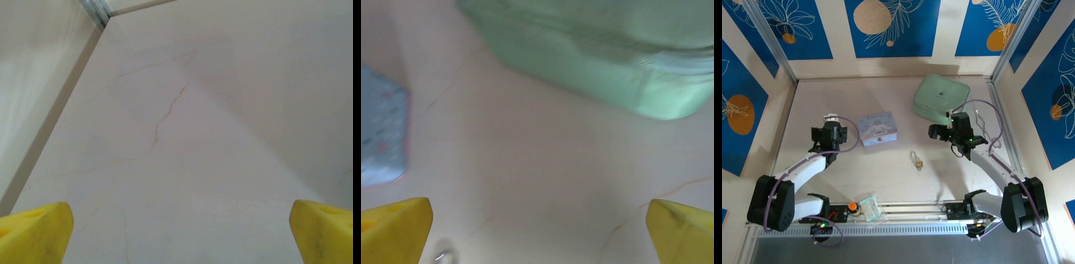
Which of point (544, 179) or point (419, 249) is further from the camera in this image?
point (544, 179)

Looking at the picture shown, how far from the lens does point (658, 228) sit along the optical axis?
8.6 cm

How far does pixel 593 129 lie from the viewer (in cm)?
21.3

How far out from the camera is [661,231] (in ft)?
0.276

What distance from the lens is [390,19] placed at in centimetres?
36.5

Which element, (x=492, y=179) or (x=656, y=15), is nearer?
(x=656, y=15)

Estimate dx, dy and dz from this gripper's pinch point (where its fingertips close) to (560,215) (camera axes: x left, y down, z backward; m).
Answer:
(-0.021, 0.043, -0.104)

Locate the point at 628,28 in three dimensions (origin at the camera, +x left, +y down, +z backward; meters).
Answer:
(-0.059, -0.066, -0.137)

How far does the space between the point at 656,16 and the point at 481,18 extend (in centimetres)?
14.1

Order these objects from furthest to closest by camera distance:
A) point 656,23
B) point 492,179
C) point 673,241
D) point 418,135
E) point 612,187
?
point 418,135 → point 492,179 → point 612,187 → point 656,23 → point 673,241

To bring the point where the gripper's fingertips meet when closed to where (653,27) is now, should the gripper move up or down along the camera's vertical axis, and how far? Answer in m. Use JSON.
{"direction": "up", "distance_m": 0.098}

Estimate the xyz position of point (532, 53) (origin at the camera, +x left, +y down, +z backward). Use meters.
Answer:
(0.003, -0.074, -0.204)

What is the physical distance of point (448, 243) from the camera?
0.219 m

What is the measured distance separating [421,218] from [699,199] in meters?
0.198

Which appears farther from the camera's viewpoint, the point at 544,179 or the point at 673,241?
the point at 544,179

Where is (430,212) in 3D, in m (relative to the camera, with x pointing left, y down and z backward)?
(0.047, 0.036, -0.095)

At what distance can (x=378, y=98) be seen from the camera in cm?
25.4

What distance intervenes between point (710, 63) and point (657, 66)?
0.026m

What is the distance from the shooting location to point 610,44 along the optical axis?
0.142 meters

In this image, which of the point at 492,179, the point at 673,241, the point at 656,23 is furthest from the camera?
the point at 492,179

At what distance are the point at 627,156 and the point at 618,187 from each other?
29 mm

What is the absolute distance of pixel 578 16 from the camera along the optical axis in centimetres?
15.2

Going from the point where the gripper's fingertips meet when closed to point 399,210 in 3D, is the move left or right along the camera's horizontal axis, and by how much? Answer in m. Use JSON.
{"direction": "left", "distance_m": 0.051}

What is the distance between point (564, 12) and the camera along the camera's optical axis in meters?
0.157

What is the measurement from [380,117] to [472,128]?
0.103 m

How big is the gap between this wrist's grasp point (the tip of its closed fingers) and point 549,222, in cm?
11.6

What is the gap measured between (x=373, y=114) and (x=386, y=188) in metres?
0.091
